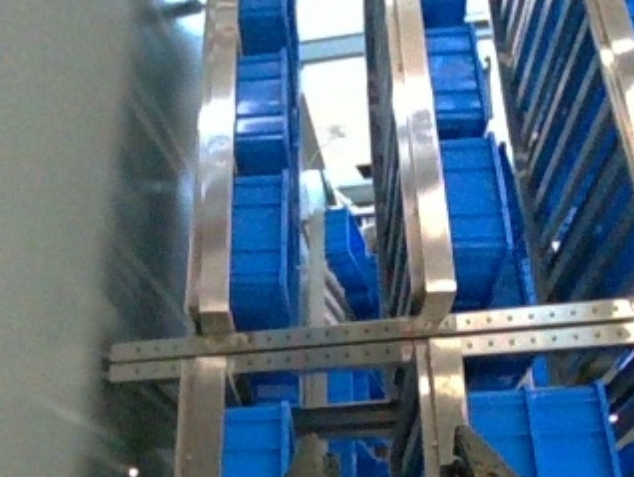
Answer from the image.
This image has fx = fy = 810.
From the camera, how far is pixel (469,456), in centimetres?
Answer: It's 8.7 centimetres away.
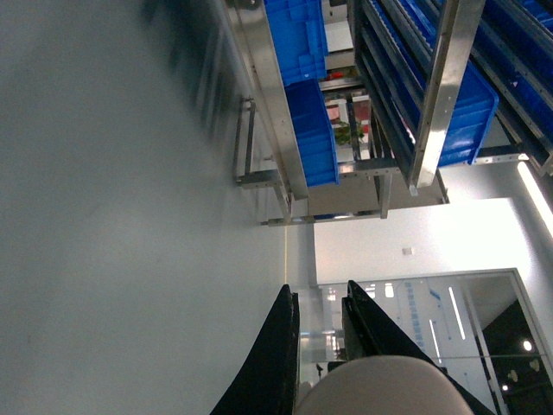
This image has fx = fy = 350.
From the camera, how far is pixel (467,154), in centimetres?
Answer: It's 142.5 centimetres away.
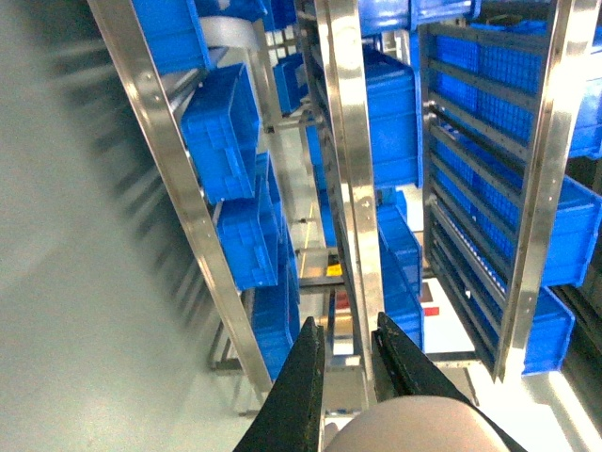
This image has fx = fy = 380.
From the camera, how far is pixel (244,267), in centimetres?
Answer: It's 138.2 centimetres away.
